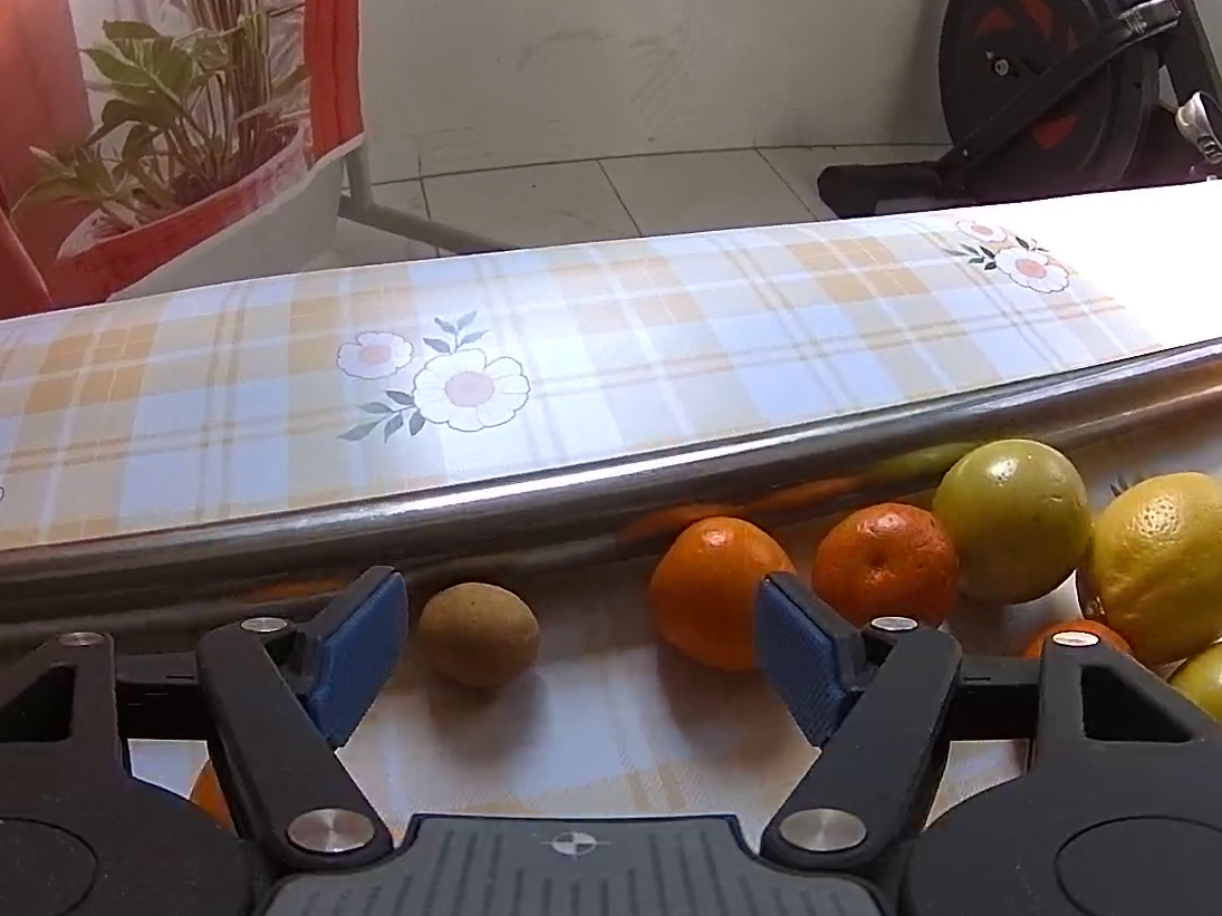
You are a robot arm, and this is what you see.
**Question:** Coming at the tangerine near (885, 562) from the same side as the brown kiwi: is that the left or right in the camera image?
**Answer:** left

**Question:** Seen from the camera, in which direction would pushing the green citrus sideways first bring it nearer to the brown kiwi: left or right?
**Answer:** left

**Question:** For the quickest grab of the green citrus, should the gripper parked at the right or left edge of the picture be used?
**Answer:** right

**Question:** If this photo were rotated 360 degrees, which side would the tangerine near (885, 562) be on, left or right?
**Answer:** right

